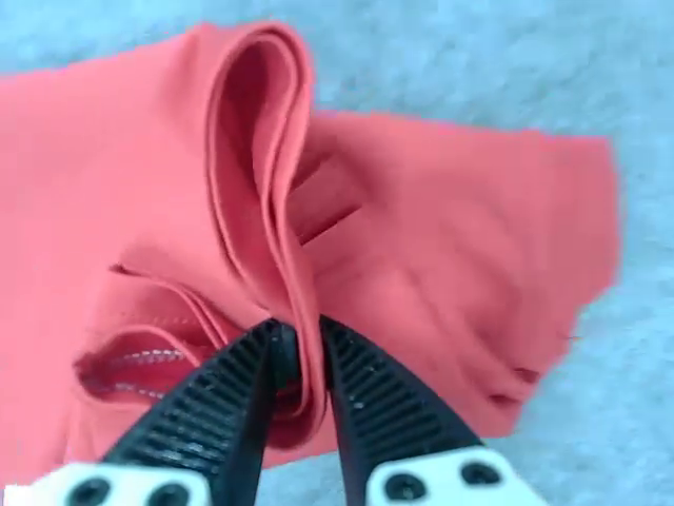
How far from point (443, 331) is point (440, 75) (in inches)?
3.30

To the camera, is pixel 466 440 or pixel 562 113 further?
pixel 562 113

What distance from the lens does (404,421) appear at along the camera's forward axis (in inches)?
3.47

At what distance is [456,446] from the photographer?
8.1 centimetres

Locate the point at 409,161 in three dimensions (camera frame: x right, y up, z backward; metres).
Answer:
(0.024, 0.025, -0.140)

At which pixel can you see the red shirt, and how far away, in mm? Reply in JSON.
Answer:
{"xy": [454, 233], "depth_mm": 143}

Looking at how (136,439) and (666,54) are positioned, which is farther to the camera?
(666,54)

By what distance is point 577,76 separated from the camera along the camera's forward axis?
0.536 ft

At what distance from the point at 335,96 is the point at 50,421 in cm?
14.8

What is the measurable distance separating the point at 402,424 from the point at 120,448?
4.9 centimetres

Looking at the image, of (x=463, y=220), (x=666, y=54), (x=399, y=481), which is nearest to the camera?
(x=399, y=481)

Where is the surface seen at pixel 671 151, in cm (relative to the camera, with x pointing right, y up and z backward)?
(12.4, 3.5, -17.2)

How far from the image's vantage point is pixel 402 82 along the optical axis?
0.160 meters

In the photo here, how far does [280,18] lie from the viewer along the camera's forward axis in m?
0.152

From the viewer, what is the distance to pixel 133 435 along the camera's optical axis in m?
0.084

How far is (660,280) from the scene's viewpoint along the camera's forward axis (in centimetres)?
18.5

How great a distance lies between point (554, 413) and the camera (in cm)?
19.6

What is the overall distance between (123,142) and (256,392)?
8.9cm
